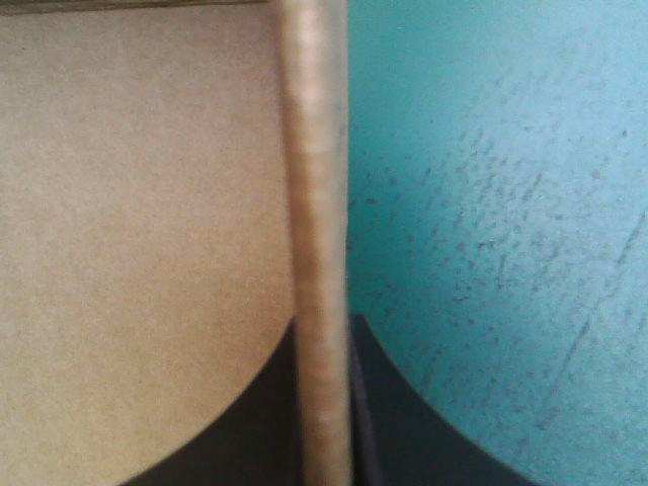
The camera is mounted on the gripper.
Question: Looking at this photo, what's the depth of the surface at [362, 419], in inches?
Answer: 3.1in

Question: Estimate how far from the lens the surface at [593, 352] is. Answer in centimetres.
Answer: 22.7cm

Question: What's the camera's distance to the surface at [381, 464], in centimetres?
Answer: 6.4cm

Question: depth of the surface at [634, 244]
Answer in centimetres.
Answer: 22.6cm

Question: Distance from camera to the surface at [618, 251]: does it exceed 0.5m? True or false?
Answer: false

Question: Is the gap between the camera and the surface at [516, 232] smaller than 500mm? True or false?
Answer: true

